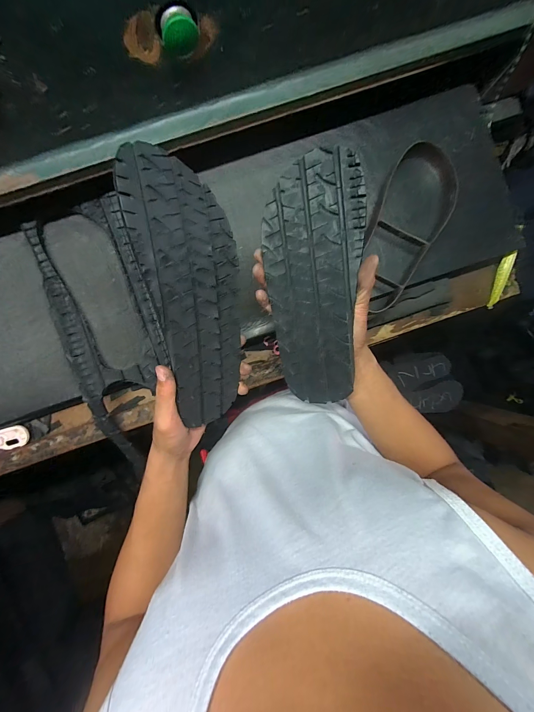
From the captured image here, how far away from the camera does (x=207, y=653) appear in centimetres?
17.2

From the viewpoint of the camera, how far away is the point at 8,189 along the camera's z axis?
1.275 feet

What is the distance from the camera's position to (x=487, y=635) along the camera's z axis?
5.73 inches

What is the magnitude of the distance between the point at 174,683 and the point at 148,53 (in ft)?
1.764

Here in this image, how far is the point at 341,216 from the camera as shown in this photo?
0.296 meters

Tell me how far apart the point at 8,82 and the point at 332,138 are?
42.7 centimetres

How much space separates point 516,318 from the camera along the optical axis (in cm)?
116.8

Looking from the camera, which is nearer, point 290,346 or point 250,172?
point 290,346

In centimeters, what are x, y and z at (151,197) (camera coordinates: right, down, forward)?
(-10.1, -13.8, 25.0)

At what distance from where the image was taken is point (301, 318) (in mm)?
331

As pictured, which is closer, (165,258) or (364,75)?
(165,258)

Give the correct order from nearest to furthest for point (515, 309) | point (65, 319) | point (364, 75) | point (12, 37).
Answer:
1. point (12, 37)
2. point (364, 75)
3. point (65, 319)
4. point (515, 309)

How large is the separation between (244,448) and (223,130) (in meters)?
0.445

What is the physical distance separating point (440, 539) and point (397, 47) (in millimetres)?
570

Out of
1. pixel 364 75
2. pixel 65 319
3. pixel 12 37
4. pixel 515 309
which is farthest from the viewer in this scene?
pixel 515 309

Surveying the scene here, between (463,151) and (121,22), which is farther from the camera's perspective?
(463,151)

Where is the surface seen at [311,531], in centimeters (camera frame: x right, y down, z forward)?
(3.4, 13.6, 22.3)

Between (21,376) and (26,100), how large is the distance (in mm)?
396

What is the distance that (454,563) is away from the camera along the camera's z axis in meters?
0.175

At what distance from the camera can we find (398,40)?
0.376 m

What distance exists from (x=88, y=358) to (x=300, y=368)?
360 mm

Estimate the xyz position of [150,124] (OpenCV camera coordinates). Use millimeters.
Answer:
(-152, -300, 371)

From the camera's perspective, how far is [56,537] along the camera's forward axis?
4.583ft
